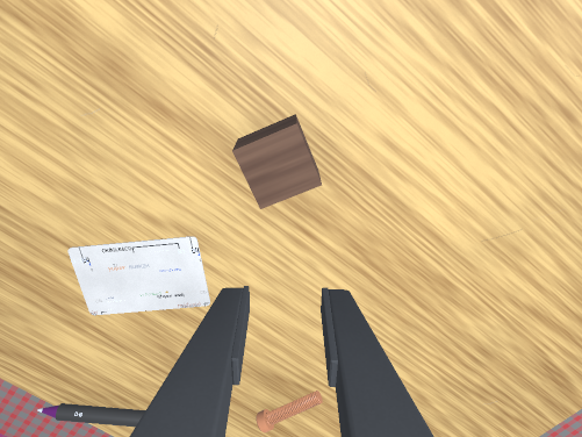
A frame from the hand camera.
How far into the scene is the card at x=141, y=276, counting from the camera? Roughly 27cm from the viewpoint.
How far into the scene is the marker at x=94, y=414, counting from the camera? Roughly 31cm from the viewpoint.
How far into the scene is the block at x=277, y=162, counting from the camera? Roughly 21cm from the viewpoint.
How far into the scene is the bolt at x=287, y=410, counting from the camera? Roughly 31cm from the viewpoint.
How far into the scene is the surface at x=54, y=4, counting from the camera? Roughly 21cm from the viewpoint.
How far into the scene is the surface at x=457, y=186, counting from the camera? Roughly 25cm from the viewpoint.
